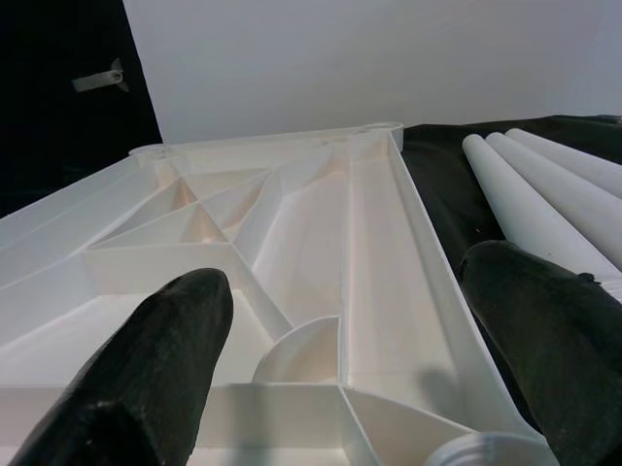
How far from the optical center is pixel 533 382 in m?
0.08

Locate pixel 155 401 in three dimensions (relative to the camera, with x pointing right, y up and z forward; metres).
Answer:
(-0.026, -0.027, 0.062)

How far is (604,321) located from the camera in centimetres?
6.2

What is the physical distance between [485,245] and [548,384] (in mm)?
37

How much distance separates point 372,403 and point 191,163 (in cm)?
36.4

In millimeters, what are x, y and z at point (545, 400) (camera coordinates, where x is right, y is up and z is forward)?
(42, -31, 73)

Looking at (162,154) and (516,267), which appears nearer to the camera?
(516,267)

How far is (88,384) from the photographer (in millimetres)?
57

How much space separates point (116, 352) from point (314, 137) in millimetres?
410

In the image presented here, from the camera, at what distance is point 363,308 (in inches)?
8.07

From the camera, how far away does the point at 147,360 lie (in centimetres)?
6.2

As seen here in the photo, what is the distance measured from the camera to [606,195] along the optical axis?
0.823ft

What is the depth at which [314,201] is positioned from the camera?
356 mm

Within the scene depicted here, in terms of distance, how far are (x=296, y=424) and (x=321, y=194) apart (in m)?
0.26

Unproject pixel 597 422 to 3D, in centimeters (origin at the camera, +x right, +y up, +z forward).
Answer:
(4.3, -2.9, 6.0)

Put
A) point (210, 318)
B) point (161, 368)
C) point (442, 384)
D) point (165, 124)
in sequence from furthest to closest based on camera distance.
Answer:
1. point (165, 124)
2. point (442, 384)
3. point (210, 318)
4. point (161, 368)

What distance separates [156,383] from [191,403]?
0.02 m

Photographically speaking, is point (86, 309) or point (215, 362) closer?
point (215, 362)

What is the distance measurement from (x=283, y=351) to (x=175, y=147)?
13.19 inches

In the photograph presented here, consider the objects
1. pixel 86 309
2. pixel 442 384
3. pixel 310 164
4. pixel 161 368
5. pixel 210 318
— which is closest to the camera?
pixel 161 368

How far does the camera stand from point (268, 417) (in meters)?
0.13

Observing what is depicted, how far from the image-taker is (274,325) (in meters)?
0.19
